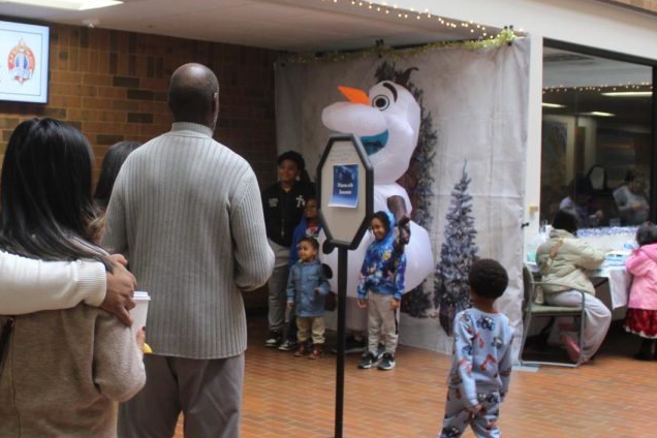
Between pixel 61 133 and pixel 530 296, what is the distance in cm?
654

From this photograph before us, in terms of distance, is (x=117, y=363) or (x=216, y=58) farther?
(x=216, y=58)

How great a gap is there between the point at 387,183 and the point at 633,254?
2.24 metres

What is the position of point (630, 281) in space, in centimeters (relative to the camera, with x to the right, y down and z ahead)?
(261, 53, 887)

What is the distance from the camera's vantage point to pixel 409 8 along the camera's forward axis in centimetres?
718

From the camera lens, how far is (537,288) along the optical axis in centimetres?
838

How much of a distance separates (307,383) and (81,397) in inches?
206

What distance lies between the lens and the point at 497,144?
8.24m

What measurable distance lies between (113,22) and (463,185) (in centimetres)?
325

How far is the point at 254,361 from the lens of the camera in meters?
7.88

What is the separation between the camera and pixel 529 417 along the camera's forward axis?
648 cm

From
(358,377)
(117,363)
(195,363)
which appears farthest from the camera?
(358,377)

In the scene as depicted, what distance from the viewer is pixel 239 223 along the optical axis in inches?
126

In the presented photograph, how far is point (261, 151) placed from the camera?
32.1 feet

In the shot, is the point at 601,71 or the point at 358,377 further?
the point at 601,71

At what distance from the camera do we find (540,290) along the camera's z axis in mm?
8330

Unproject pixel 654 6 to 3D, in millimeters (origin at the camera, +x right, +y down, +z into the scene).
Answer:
(3183, -2095, 9874)

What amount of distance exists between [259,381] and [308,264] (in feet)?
4.35

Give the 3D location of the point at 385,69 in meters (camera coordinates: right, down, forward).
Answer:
(0.51, -1.35, 8.82)

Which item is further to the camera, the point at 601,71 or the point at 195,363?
the point at 601,71

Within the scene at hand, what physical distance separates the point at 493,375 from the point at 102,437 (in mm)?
3015

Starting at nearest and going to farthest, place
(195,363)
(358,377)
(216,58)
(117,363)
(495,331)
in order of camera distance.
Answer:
(117,363) < (195,363) < (495,331) < (358,377) < (216,58)

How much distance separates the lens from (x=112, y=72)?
27.1ft
